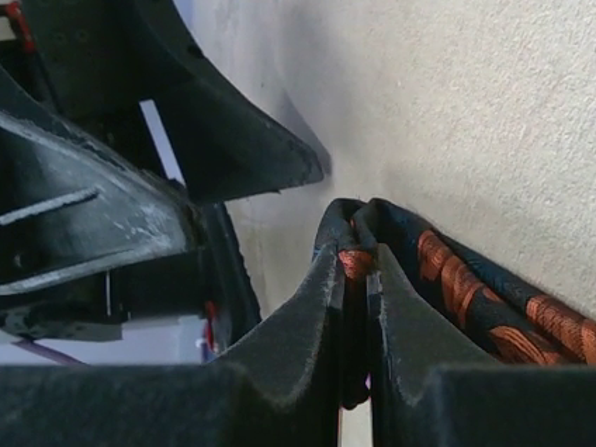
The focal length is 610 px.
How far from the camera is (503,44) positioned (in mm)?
117

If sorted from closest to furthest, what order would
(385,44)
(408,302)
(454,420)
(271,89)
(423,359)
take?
(454,420) → (423,359) → (408,302) → (385,44) → (271,89)

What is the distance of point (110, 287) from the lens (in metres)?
0.44

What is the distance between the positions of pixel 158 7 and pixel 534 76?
194 mm

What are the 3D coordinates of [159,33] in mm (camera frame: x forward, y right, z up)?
(253, -56, 78)

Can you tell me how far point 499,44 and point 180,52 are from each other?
0.536 ft

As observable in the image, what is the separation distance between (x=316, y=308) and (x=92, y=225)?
11.8 cm

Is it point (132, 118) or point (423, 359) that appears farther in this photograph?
point (132, 118)

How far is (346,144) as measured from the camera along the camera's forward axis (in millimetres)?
209

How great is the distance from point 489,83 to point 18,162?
155 mm

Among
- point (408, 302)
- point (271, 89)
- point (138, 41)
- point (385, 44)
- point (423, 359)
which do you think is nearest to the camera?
point (423, 359)

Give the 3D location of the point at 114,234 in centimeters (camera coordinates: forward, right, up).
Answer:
(19.2, -5.5, -0.3)

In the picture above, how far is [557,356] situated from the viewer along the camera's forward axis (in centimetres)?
10.0

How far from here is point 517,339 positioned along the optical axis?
109 millimetres

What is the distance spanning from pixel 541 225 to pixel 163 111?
0.625 feet

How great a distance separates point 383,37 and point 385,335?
0.11m

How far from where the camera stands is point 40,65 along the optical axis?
23.9 cm

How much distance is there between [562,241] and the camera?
104 millimetres

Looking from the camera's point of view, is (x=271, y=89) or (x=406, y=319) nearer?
(x=406, y=319)

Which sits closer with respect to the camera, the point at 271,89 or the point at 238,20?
the point at 271,89

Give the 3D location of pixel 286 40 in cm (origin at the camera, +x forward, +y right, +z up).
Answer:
(28.0, -0.5, 8.5)

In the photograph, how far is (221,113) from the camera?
9.53 inches

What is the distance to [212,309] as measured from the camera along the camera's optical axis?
1.497 feet
